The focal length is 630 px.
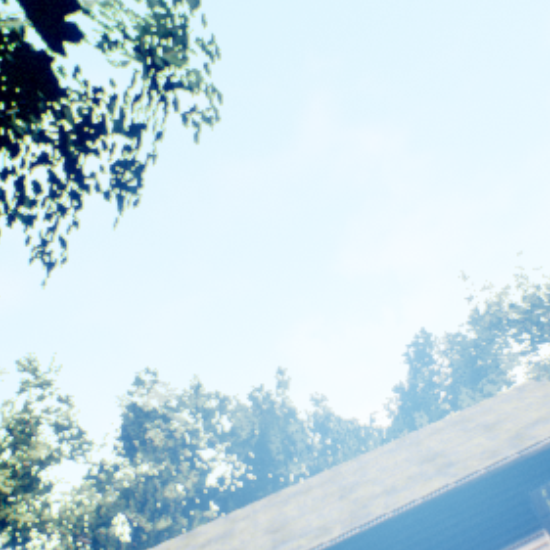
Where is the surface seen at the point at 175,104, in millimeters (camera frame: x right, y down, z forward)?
(-1777, -3225, 13338)

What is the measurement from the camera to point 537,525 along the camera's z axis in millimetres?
14544

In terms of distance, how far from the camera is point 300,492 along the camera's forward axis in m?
19.3

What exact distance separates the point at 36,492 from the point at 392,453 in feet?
68.9

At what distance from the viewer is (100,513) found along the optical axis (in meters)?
54.5

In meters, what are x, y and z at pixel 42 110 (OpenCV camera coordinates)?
(-4.23, -2.99, 13.39)

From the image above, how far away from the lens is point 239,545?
16.4 m

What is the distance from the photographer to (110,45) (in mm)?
14382

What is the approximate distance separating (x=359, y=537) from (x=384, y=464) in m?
3.57

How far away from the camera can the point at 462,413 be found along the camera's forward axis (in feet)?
67.1

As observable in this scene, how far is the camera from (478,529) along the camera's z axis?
1469cm

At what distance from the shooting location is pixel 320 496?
17844 mm

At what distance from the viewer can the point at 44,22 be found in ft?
24.7

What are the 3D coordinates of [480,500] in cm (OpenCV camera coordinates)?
(536, 587, 1498)
